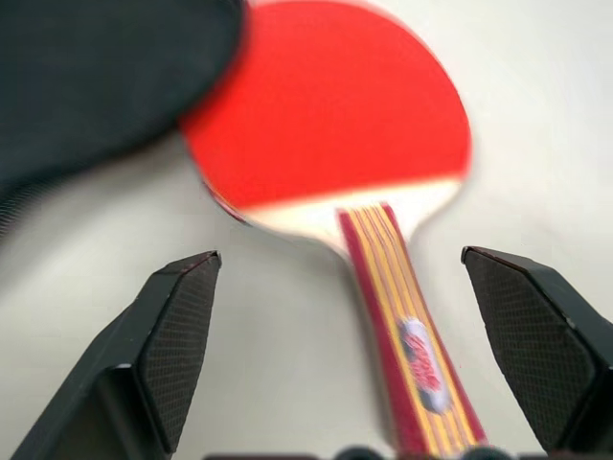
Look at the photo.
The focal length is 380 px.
Between the paddle located at (331, 114) and point (169, 419), the one that lies farther from the camera is the paddle located at (331, 114).
Checking point (456, 91) against point (139, 197), the one with less depth is point (139, 197).
The estimated depth of point (352, 133) from the camera is 207 mm.
The camera sees point (543, 229) at a depth of 209 mm.
Between point (462, 198) and the paddle located at (331, 114), the distance is 86 mm.
